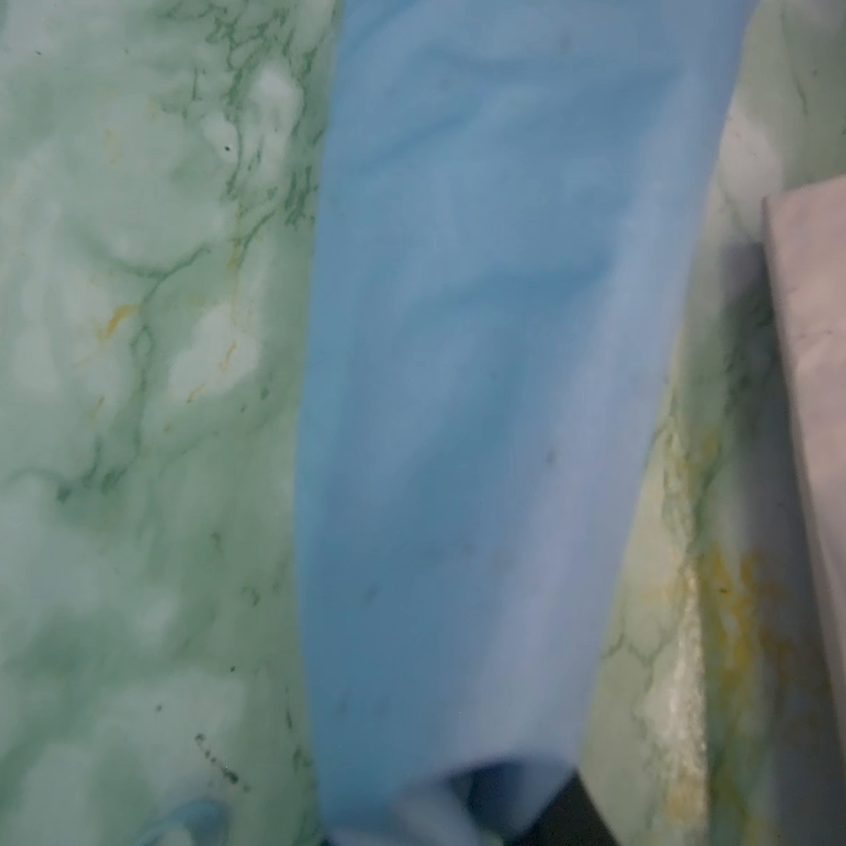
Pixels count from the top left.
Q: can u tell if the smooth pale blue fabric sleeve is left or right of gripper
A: right
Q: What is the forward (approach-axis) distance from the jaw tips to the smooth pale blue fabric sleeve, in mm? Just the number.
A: 46
